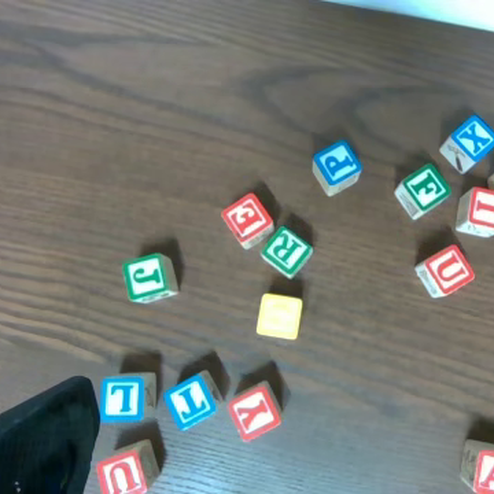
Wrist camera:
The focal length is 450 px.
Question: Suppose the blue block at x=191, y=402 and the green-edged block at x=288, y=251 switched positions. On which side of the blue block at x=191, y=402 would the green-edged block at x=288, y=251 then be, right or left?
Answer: left

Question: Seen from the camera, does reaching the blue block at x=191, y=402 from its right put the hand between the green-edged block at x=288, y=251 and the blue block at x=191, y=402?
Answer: yes

